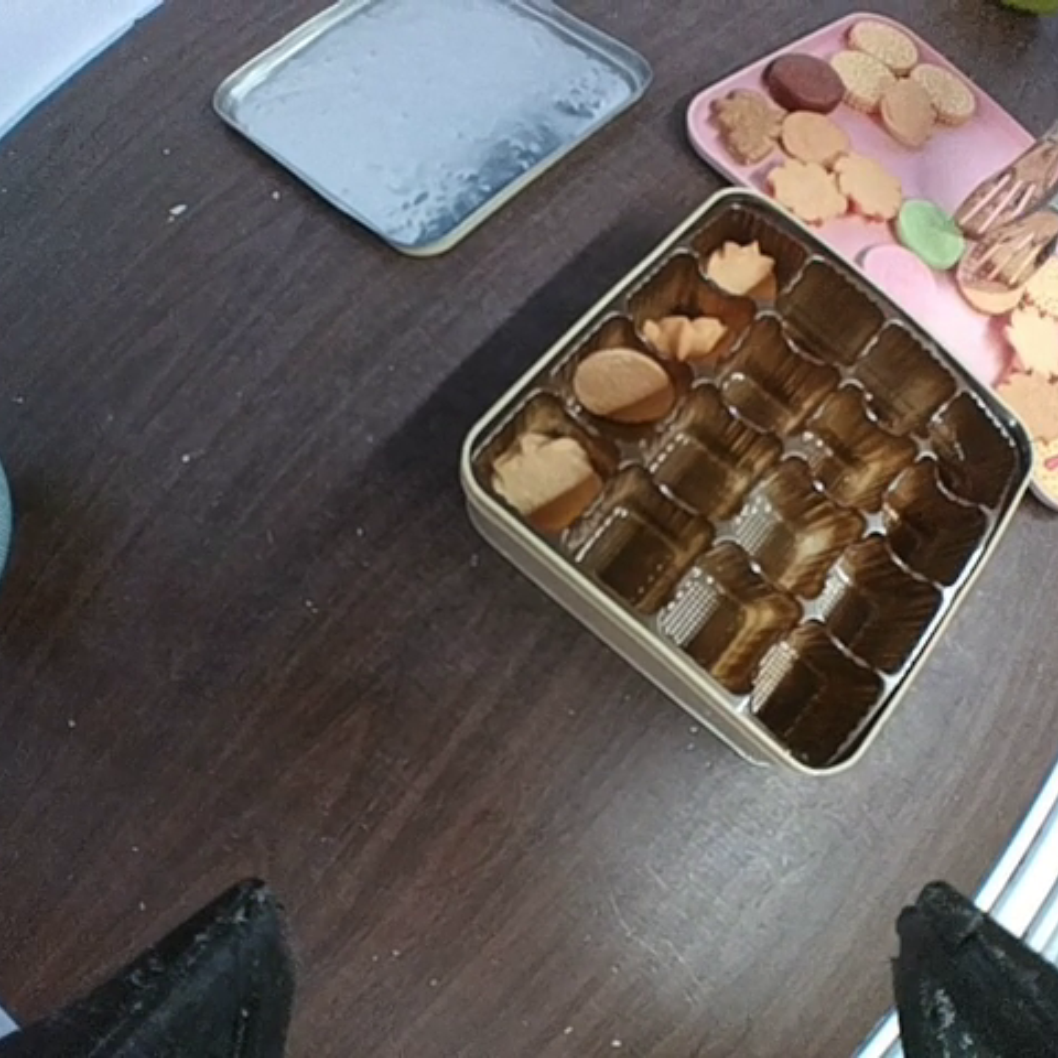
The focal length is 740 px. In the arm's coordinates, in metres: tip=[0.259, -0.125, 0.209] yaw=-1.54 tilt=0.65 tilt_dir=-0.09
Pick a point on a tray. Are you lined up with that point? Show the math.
Tray: pixel (779, 545)
Going straight down, the gripper lands at: (548, 792)
Offset right in the picture ≈ 0.098 m
Offset up in the picture ≈ 0.103 m
Picture right, in the arm's axes = (cos(yaw), sin(yaw)) = (cos(-1.54), sin(-1.54)) = (0.031, -1.000)
Picture up, in the arm's axes = (-sin(yaw), cos(yaw)) = (1.000, 0.031)
Move = offset right × picture right + offset up × picture up = 0.098 × (0.031, -1.000) + 0.103 × (1.000, 0.031) = (0.106, -0.095) m
Goal = tip + move = (0.259, -0.125) + (0.106, -0.095) = (0.365, -0.220) m
Distance to move = √(0.106² + (-0.095)²) = 0.142 m
Lined up (within 0.02 m)? 0.142 ≥ 0.02, so no
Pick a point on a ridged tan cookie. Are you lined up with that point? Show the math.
Ridged tan cookie: pixel (803, 188)
Going straight down, the gripper lands at: (548, 792)
Offset right in the picture ≈ 0.127 m
Offset up in the picture ≈ 0.290 m
Picture right, in the arm's axes = (cos(yaw), sin(yaw)) = (cos(-1.54), sin(-1.54)) = (0.031, -1.000)
Picture up, in the arm's axes = (-sin(yaw), cos(yaw)) = (1.000, 0.031)
Move = offset right × picture right + offset up × picture up = 0.127 × (0.031, -1.000) + 0.290 × (1.000, 0.031) = (0.294, -0.118) m
Goal = tip + move = (0.259, -0.125) + (0.294, -0.118) = (0.553, -0.243) m
Distance to move = √(0.294² + (-0.118)²) = 0.317 m
Lined up (within 0.02 m)? 0.317 ≥ 0.02, so no
